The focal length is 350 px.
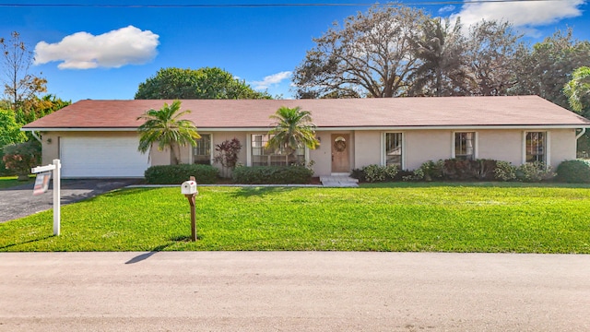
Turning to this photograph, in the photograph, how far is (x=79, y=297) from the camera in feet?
13.2

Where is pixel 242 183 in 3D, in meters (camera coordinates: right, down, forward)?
(-2.09, 0.69, 14.18)

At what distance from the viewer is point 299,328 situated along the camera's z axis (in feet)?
10.8

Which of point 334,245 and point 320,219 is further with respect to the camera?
point 320,219

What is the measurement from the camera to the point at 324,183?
45.0ft

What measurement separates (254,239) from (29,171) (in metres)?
15.9

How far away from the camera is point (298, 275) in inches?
183

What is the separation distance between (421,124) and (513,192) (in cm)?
478

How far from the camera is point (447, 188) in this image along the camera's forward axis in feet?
40.4

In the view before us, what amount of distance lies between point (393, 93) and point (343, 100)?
15394mm

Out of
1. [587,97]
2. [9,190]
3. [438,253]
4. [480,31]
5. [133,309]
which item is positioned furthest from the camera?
[480,31]

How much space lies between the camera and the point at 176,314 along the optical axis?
358 centimetres

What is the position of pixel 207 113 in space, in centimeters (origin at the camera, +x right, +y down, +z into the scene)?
(-425, -254, 1722)

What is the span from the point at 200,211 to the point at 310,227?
3050mm

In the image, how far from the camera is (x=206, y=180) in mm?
14352

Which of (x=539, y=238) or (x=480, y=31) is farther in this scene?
(x=480, y=31)

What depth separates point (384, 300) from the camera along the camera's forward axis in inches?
153

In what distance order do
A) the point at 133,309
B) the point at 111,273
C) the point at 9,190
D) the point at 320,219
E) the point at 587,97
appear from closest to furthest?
the point at 133,309 < the point at 111,273 < the point at 320,219 < the point at 9,190 < the point at 587,97

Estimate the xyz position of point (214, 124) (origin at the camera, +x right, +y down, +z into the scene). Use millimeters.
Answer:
(-3588, -1866, 15703)

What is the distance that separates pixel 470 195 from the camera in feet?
35.8

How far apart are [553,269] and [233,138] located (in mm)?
12841

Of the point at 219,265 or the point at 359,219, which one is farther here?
the point at 359,219

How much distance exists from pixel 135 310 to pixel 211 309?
0.79m
